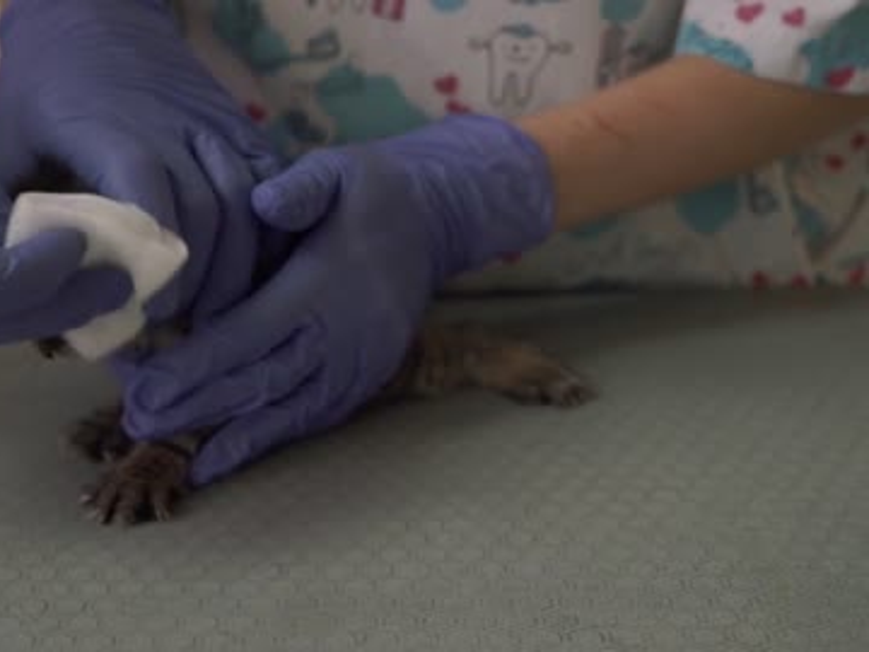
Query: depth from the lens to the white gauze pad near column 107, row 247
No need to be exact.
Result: 63 centimeters, roughly.
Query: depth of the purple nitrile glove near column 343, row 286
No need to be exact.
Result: 74 centimeters, roughly.
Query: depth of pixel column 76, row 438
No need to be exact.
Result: 78 centimeters, roughly.
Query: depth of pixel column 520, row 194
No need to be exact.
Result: 81 centimeters, roughly.
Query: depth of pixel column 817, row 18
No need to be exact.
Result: 79 centimeters, roughly.
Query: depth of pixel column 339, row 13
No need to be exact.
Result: 86 centimeters, roughly.
